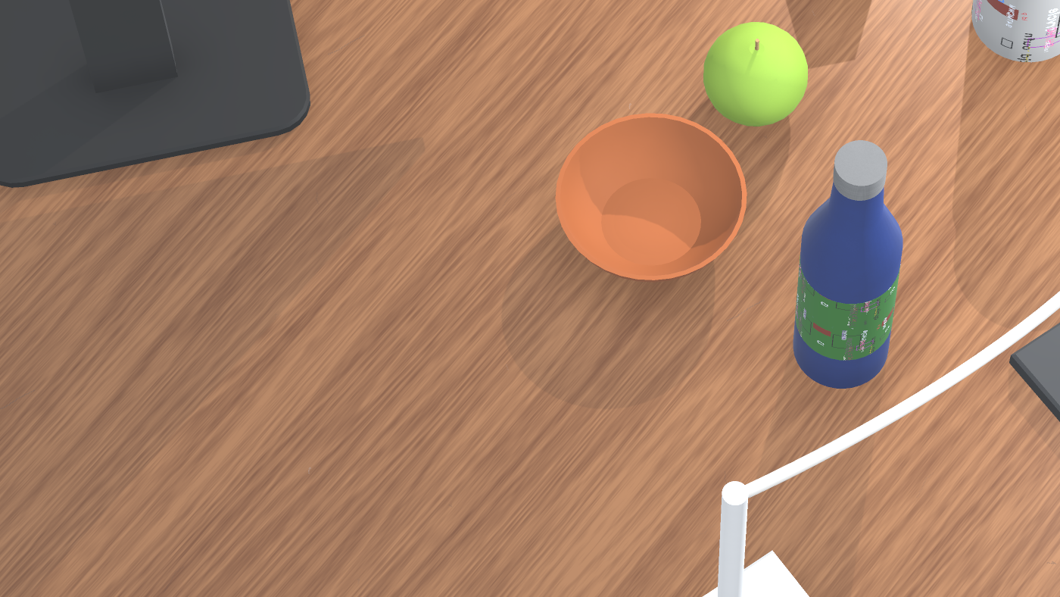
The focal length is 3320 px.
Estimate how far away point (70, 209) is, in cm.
215.4
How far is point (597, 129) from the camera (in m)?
2.125
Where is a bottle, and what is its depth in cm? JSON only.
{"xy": [848, 274], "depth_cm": 194.8}
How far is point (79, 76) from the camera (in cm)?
218.9
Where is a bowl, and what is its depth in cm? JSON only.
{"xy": [651, 197], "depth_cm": 214.0}
